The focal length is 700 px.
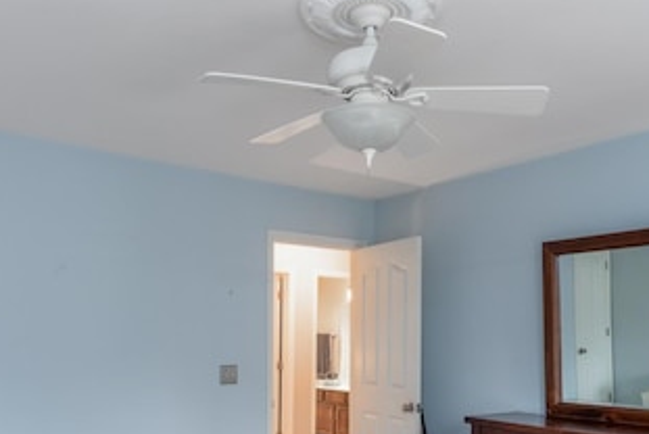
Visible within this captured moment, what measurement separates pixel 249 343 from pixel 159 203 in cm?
98

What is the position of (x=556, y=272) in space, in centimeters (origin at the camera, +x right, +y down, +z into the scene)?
(120, 29, 358)

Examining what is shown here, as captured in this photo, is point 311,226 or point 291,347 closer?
point 311,226

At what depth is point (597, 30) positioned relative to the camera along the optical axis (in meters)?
2.28

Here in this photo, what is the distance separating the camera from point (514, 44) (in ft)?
7.77

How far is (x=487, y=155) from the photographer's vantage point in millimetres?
3772

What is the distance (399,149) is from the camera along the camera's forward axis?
253 centimetres

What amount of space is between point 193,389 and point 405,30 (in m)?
2.49

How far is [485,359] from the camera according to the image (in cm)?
395

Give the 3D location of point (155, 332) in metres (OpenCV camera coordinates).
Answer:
(-0.92, 0.64, 3.80)

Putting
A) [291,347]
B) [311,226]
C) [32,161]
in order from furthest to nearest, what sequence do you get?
[291,347] > [311,226] > [32,161]

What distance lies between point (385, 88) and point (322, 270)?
548cm

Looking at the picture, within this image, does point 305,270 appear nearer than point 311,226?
No

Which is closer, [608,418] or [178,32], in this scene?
[178,32]

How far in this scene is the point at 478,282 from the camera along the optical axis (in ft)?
13.3

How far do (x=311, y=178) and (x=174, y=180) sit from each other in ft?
2.70

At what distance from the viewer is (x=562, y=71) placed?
103 inches

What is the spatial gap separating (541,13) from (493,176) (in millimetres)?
1969

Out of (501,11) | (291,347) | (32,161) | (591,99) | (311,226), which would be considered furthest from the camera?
(291,347)

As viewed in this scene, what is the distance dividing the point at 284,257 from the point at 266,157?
3.16 m

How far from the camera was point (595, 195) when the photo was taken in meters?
3.54

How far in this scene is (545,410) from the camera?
3.55 metres

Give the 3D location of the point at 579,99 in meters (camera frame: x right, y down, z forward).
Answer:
(1.04, -0.47, 2.90)
